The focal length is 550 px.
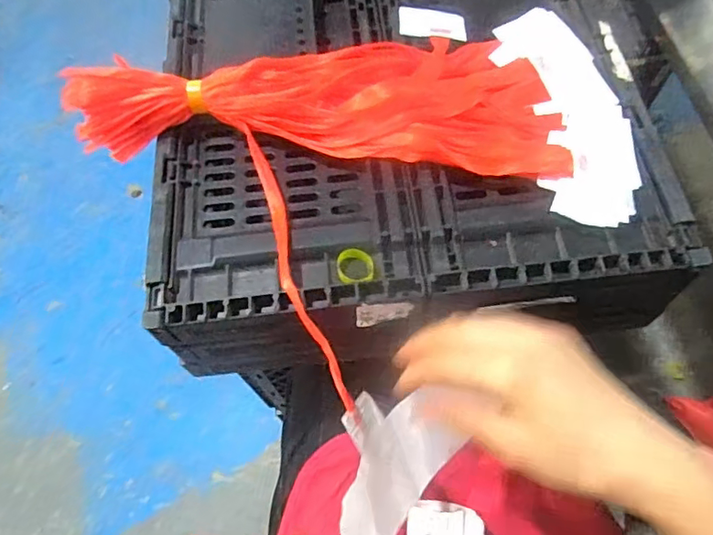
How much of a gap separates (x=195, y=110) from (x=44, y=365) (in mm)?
927

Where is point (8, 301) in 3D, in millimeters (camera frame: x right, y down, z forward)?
(-766, 76, 1206)

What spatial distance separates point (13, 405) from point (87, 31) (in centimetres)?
95.5

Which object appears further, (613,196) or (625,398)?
(613,196)

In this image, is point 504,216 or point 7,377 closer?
point 504,216

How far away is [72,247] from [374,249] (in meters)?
1.060

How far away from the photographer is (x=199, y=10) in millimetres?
535

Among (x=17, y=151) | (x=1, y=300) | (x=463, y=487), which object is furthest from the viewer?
(x=17, y=151)

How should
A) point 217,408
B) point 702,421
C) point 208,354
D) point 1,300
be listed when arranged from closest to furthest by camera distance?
point 208,354 < point 702,421 < point 217,408 < point 1,300

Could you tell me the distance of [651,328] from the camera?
1.101m

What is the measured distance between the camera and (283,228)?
1.335 feet

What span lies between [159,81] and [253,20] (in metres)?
0.143

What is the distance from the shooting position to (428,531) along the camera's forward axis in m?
0.480

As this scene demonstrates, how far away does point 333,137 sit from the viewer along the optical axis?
0.431 metres

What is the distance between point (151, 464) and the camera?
3.397 ft

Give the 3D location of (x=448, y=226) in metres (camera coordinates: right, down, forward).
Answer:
(0.067, -0.030, 0.400)

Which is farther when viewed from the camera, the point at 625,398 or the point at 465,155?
the point at 465,155

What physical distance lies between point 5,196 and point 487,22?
1268 millimetres

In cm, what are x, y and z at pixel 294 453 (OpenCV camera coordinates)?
(-6.0, 17.8, 52.5)

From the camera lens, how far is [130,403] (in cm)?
108.9

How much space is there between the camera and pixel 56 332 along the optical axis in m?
1.164

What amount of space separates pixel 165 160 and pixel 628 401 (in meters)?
0.373

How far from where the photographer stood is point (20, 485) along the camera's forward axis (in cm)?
103.7
